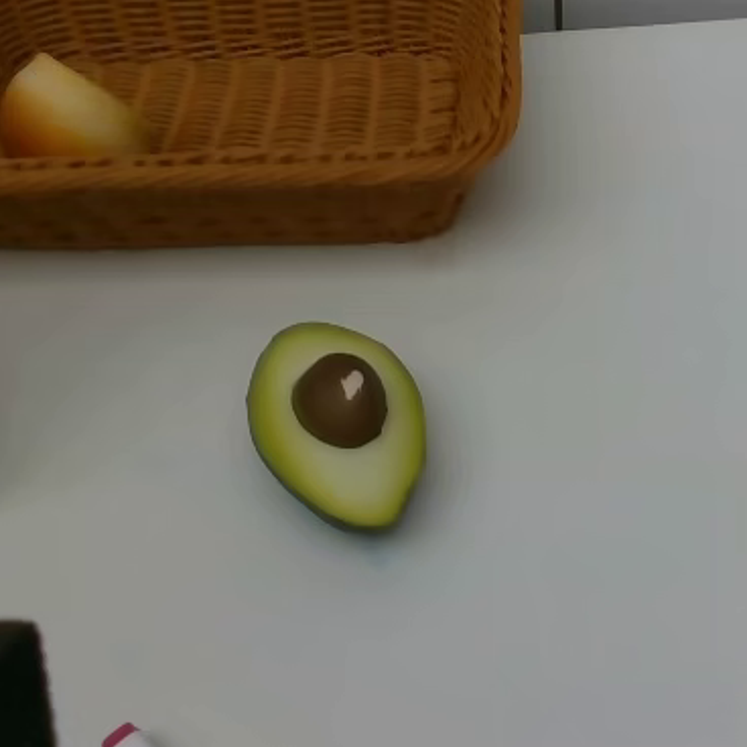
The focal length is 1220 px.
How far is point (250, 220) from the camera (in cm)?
55.1
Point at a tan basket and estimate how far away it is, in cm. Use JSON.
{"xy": [323, 82], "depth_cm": 66.1}
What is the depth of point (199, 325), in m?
0.541
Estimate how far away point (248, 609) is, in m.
0.438
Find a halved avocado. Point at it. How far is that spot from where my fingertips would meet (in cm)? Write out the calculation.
Where the fingertips would meet: pixel (518, 673), depth ≈ 12.0 cm
Halved avocado: pixel (337, 413), depth ≈ 44.1 cm
Forward = object depth - fingertip depth = 44.1 - 12.0 = 32.1 cm
Right of the fingertips ≈ -5.3 cm
Down from the fingertips ≈ -1.1 cm
Distance = √(forward² + right² + down²) = √(32.1² + (-5.3)² + (-1.1)²) = 32.6 cm
